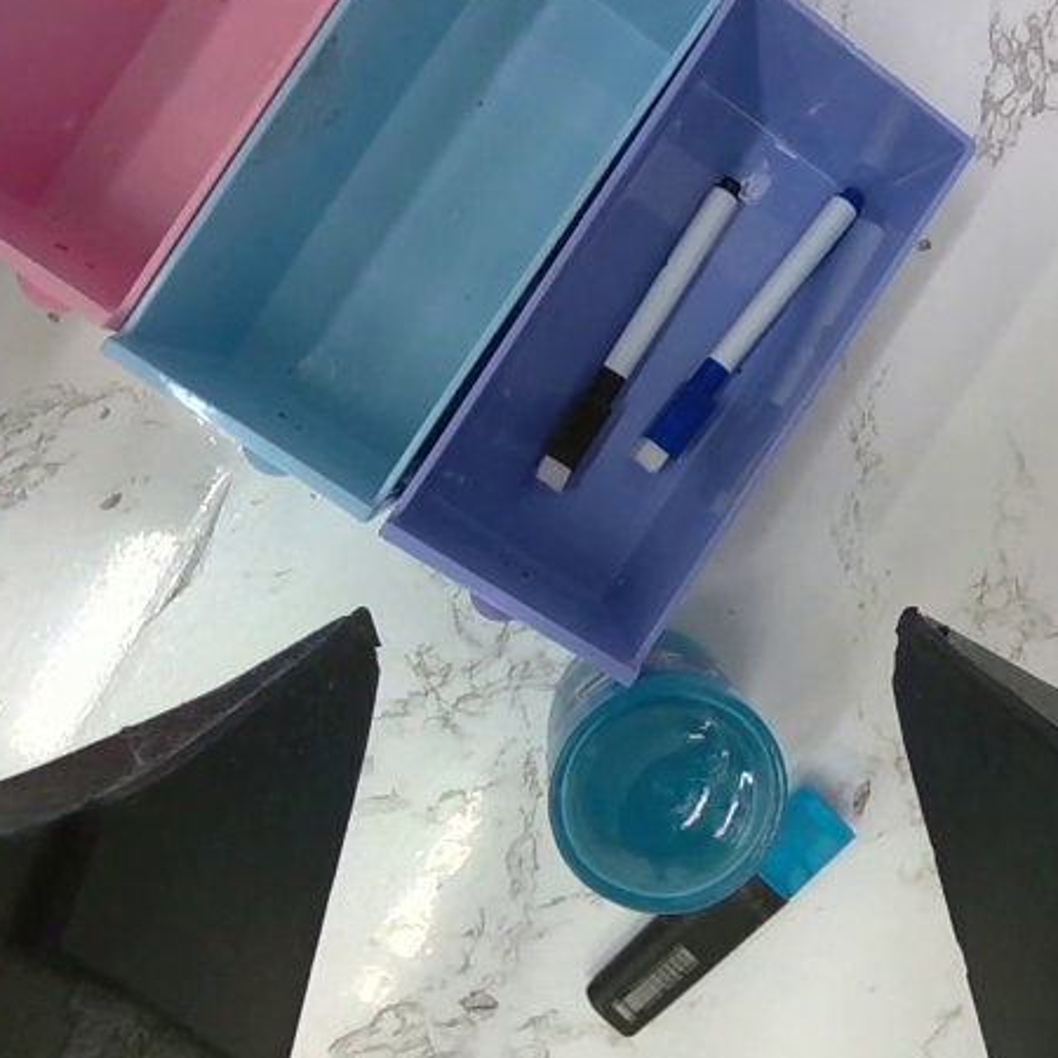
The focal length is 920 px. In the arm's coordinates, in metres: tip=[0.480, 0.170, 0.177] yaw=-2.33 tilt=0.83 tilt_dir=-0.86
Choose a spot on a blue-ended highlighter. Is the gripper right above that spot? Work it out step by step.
Blue-ended highlighter: pixel (682, 417)
Where the gripper would land: (586, 555)
Offset right in the picture: about 0.030 m
Offset up in the picture: about 0.044 m
Picture right, in the arm's axes = (cos(yaw), sin(yaw)) = (cos(-2.33), sin(-2.33)) = (-0.688, -0.725)
Picture up, in the arm's axes = (-sin(yaw), cos(yaw)) = (0.725, -0.688)
Move = offset right * picture right + offset up * picture up = 0.030 * (-0.688, -0.725) + 0.044 * (0.725, -0.688) = (0.011, -0.052) m
Goal = tip + move = (0.480, 0.170) + (0.011, -0.052) = (0.491, 0.118) m
Length of the move = sqrt(0.011^2 + (-0.052)^2) = 0.053 m
Lined up (within 0.02 m)? 0.053 >= 0.02, so no
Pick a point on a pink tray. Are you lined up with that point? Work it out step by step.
Pink tray: pixel (81, 85)
Where the gripper would land: (586, 555)
Offset right in the picture: about -0.148 m
Offset up in the picture: about 0.140 m
Picture right, in the arm's axes = (cos(yaw), sin(yaw)) = (cos(-2.33), sin(-2.33)) = (-0.688, -0.725)
Picture up, in the arm's axes = (-sin(yaw), cos(yaw)) = (0.725, -0.688)
Move = offset right * picture right + offset up * picture up = -0.148 * (-0.688, -0.725) + 0.140 * (0.725, -0.688) = (0.203, 0.011) m
Goal = tip + move = (0.480, 0.170) + (0.203, 0.011) = (0.683, 0.181) m
Length of the move = sqrt(0.203^2 + 0.011^2) = 0.203 m
Lined up (within 0.02 m)? 0.203 >= 0.02, so no
